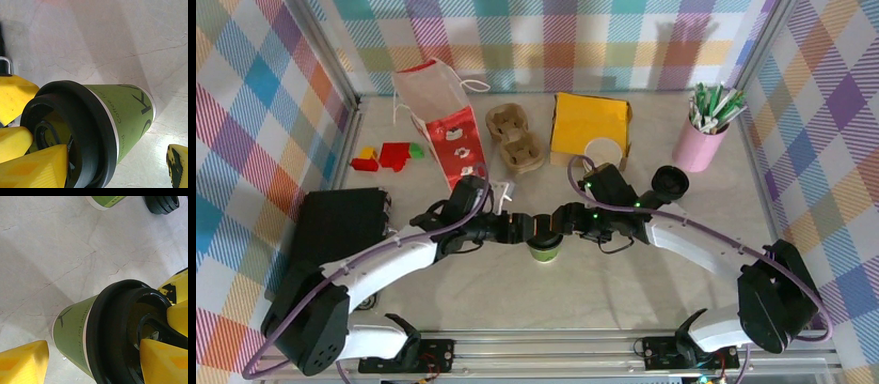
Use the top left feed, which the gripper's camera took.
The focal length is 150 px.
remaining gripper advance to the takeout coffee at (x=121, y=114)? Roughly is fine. 2cm ahead.
